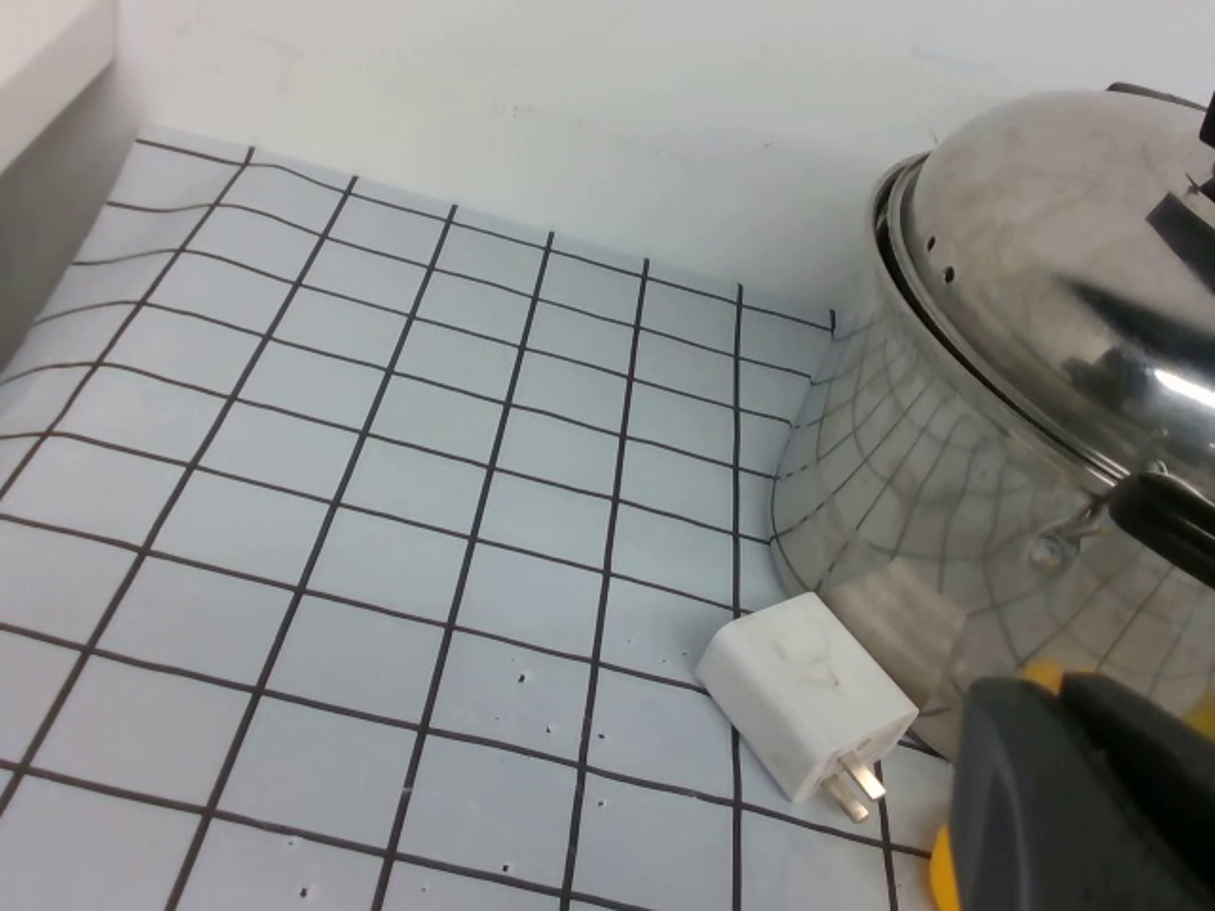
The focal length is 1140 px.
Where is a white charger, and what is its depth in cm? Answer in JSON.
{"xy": [807, 691], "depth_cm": 40.2}
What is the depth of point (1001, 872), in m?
0.10
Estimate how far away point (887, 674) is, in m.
0.44
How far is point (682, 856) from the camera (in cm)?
37.8
